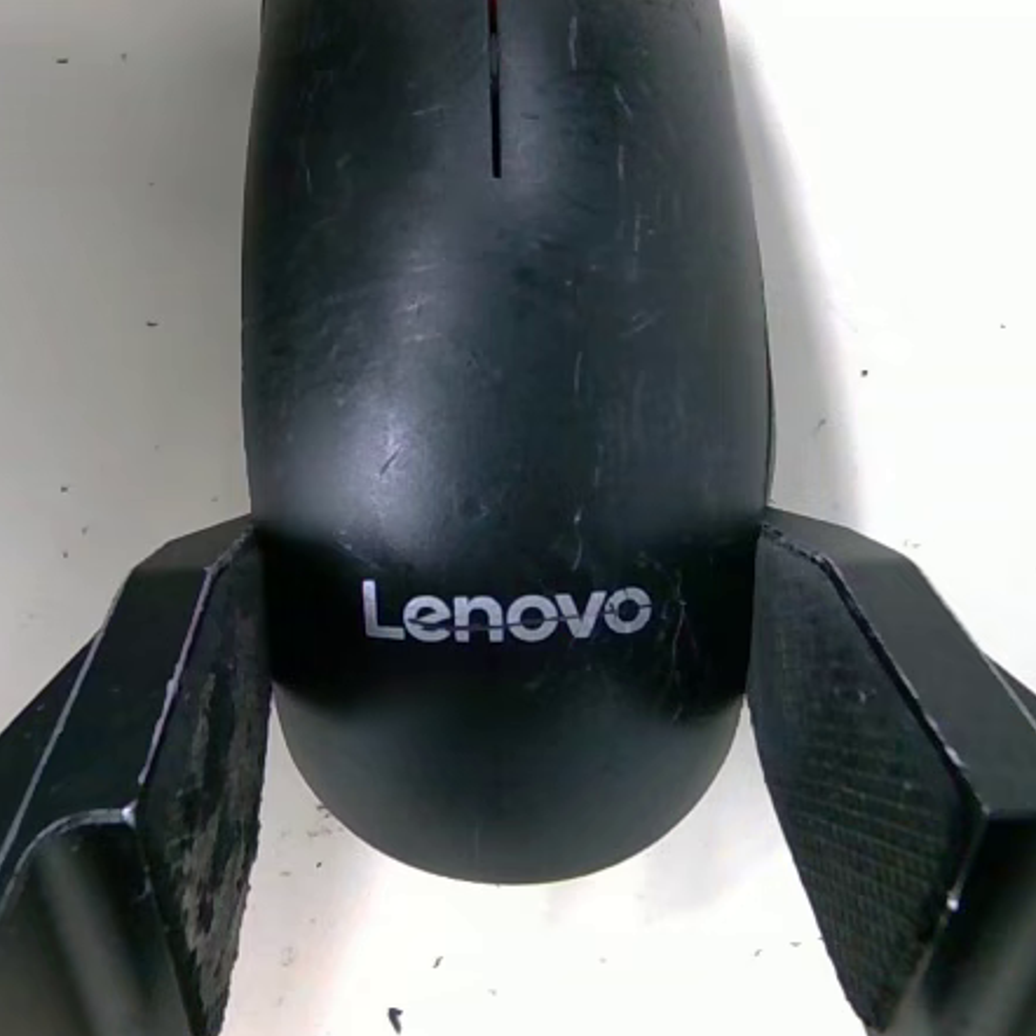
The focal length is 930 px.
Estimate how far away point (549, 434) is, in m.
0.083
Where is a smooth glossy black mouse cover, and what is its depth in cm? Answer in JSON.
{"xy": [509, 399], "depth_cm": 8.3}
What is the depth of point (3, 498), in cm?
12.7
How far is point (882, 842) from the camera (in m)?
0.065
